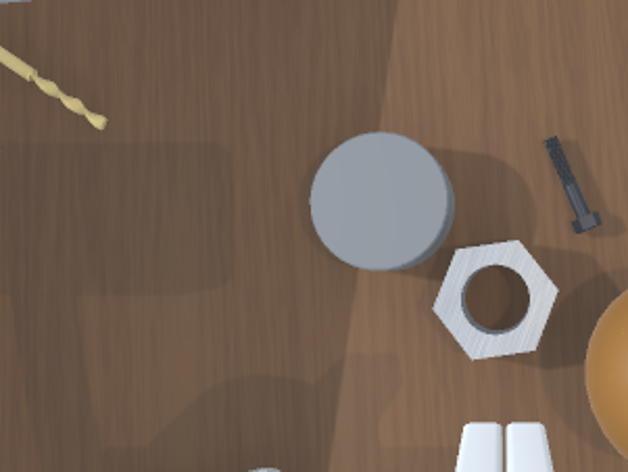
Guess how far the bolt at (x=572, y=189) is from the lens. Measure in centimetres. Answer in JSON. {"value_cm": 27.3}
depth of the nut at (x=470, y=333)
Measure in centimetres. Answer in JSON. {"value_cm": 26.9}
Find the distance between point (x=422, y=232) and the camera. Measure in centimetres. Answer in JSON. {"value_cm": 27.1}
